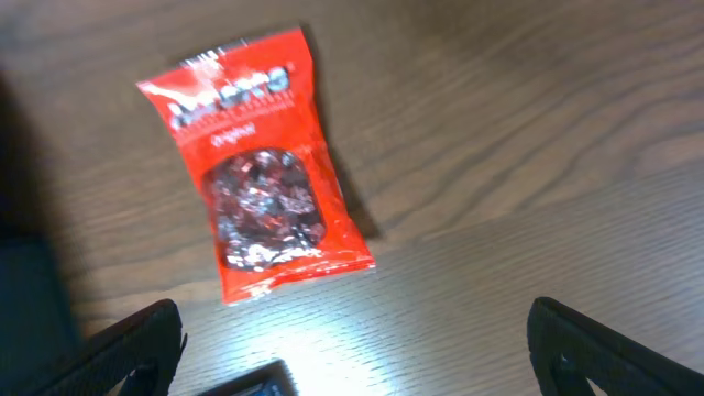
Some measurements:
To be in line with the red snack pouch seen at 233,102, the fingertips should slide 3.1 in left.
The vertical component of the red snack pouch seen at 233,102's offset from the gripper axis, in the wrist image, is 1.2 in up.
From the look of it, the red snack pouch seen at 233,102 is 9.3 in from the camera.
